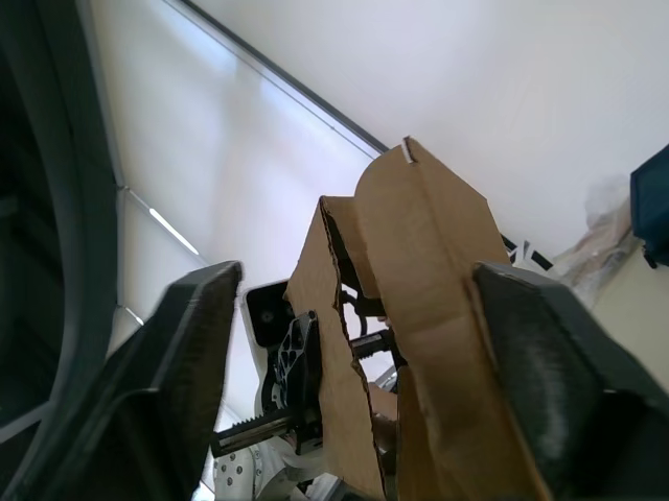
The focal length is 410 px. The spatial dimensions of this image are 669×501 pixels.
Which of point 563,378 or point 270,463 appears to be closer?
point 563,378

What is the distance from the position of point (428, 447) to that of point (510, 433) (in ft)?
0.087

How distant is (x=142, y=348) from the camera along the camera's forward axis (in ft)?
0.213

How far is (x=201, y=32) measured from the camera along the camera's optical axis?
1260mm

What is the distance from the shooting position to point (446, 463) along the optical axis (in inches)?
3.66

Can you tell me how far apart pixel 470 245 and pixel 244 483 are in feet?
0.920

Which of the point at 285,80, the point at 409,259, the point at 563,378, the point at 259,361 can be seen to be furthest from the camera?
the point at 285,80

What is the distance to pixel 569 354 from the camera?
65 mm

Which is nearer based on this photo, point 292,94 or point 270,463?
point 270,463

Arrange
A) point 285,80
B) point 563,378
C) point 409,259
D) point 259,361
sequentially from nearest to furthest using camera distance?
point 563,378, point 409,259, point 259,361, point 285,80

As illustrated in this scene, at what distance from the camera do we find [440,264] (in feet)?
0.326

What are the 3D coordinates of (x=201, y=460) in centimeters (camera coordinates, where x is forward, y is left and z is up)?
(7.4, 2.4, -3.9)

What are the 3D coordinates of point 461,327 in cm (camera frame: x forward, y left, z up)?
(9.3, -2.9, -1.8)

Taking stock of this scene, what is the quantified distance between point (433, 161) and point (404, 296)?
0.041m

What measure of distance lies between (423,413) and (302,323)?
10.8cm

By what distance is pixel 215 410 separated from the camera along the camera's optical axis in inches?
3.14

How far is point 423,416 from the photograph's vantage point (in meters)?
0.103

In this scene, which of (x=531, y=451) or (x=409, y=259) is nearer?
(x=531, y=451)

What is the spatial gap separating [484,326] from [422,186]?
38mm

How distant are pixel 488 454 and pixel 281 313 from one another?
206 millimetres

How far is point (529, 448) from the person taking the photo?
2.92 inches

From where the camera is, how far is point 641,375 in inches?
2.39

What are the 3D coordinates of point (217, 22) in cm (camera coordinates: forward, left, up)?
(123.2, 35.2, 68.3)
